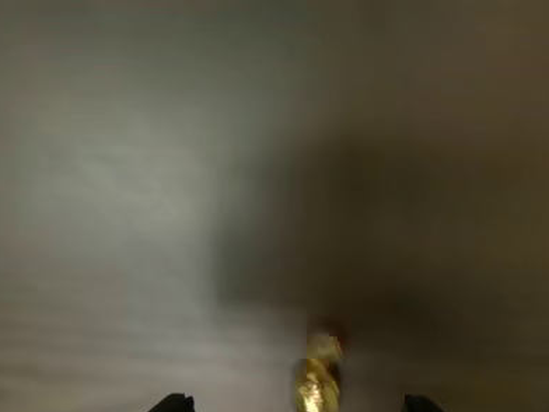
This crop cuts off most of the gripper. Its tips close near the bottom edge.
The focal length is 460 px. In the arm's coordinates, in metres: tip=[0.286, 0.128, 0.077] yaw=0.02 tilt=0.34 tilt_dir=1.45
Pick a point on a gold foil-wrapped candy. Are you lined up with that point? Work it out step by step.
Gold foil-wrapped candy: pixel (317, 376)
Going straight down, the gripper lands at: (296, 294)
Offset right in the image ≈ 0.008 m
Offset up in the image ≈ -0.032 m
Image right, in the arm's axes = (cos(yaw), sin(yaw)) = (cos(0.02), sin(0.02)) = (1.000, 0.020)
Image up, in the arm's axes = (-sin(yaw), cos(yaw)) = (-0.020, 1.000)
Move = offset right × image right + offset up × image up = 0.008 × (1.000, 0.020) + (-0.032) × (-0.020, 1.000) = (0.009, -0.032) m
Goal = tip + move = (0.286, 0.128) + (0.009, -0.032) = (0.295, 0.096) m
Distance to move = √(0.009² + (-0.032)²) = 0.033 m
Lined up (within 0.02 m)? 0.033 ≥ 0.02, so no
